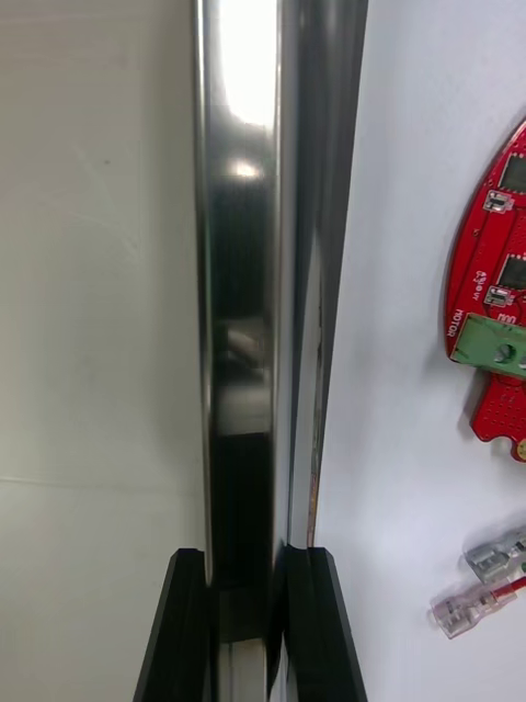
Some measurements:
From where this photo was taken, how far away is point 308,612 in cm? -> 7.7 centimeters.
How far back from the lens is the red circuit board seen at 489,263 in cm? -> 10.2 centimeters.
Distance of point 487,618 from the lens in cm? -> 13.8 centimeters.
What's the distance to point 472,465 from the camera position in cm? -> 12.2 centimeters.
